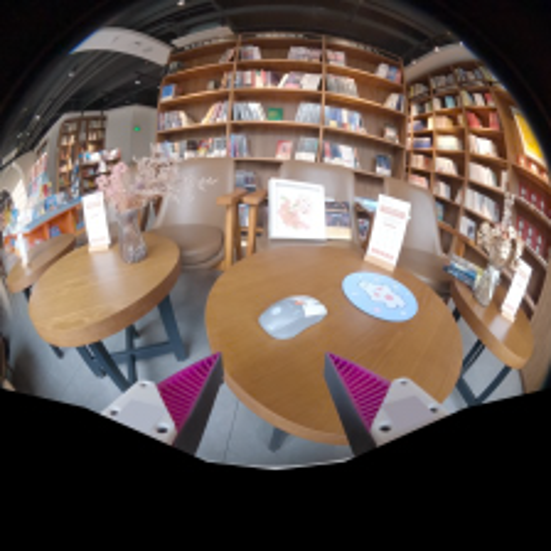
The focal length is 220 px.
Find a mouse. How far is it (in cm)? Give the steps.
Pixel: (286, 318)
Edge pixels: (283, 301), (301, 330)
Apparent size = sqrt((301 - 283)^2 + (330 - 301)^2) = 34 px
True size: about 5.8 cm
Distance from the camera = focal length * true size / apparent size = 220 * 5.8 / 34 = 37.5 cm
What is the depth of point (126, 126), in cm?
371.0
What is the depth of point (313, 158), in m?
1.767
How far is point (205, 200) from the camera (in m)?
1.154
